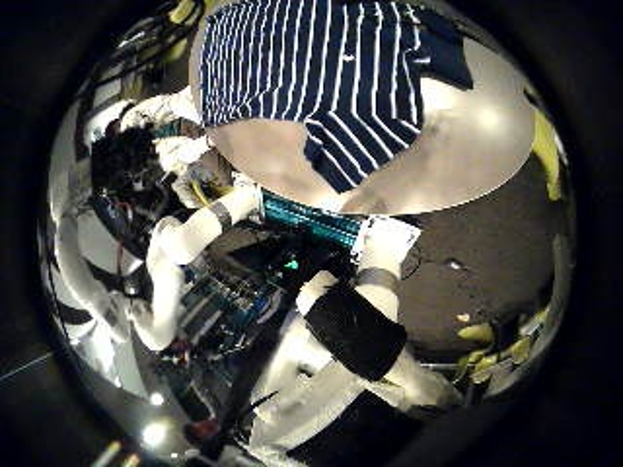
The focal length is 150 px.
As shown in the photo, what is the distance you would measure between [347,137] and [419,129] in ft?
0.36

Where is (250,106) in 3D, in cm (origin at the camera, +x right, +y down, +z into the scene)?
(-12.1, -26.5, 24.3)

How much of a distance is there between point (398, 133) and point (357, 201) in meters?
0.14

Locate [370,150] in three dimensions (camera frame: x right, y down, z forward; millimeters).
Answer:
(98, -121, 197)

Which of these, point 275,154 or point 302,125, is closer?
point 302,125

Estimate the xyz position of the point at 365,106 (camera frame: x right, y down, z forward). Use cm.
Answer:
(8.6, -18.2, 16.6)

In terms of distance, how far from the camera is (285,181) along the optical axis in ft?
1.08

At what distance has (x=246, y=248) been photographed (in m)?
0.47

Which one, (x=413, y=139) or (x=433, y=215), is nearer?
(x=413, y=139)

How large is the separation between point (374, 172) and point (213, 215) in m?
0.40

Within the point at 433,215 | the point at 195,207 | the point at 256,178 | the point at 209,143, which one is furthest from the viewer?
the point at 195,207

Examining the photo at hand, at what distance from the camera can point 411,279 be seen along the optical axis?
1.20m

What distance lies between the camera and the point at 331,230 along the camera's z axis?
0.43m

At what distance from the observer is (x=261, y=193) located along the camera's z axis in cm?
46.2

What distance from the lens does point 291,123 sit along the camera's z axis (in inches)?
9.51

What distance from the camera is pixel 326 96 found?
0.18 meters

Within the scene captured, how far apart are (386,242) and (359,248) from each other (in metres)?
0.09

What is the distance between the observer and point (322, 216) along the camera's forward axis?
417 mm

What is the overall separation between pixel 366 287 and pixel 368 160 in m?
0.21

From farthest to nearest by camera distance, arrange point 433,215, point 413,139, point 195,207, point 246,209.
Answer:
point 195,207, point 433,215, point 246,209, point 413,139

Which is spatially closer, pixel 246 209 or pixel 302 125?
pixel 302 125

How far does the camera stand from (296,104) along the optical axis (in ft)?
0.68

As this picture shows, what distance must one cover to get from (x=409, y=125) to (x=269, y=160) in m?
0.28
